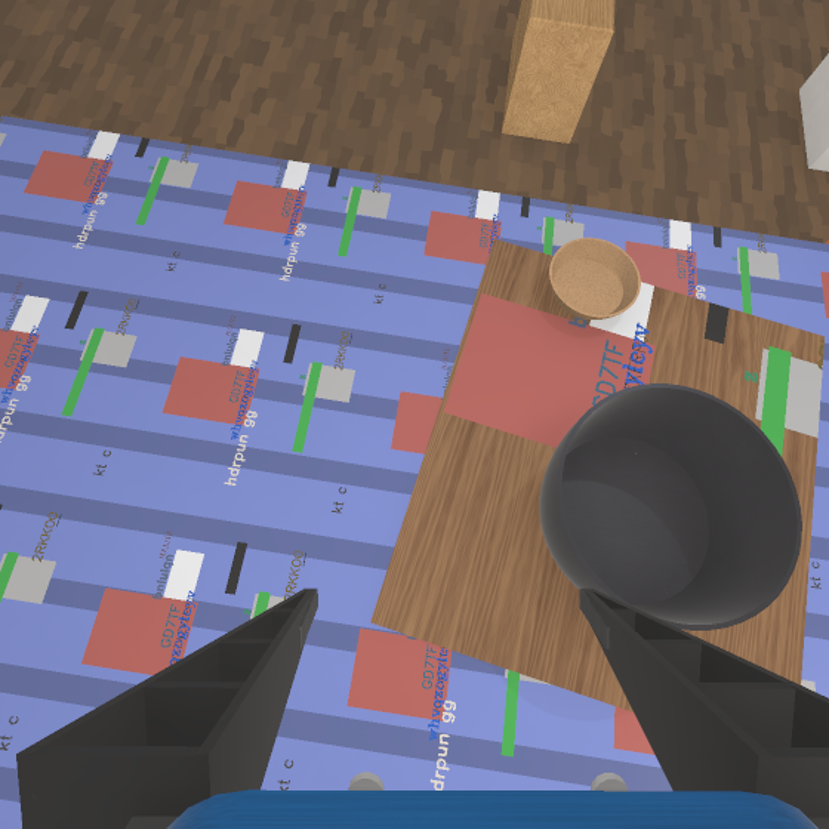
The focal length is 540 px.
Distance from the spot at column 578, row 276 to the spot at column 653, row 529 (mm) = 198
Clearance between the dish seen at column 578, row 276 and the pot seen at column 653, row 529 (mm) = 82
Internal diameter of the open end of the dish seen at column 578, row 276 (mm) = 66
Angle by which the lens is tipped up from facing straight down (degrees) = 19
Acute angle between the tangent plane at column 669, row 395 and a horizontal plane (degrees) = 88
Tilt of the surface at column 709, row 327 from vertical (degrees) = 90
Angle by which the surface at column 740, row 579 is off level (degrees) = 84
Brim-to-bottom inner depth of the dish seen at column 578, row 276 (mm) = 14
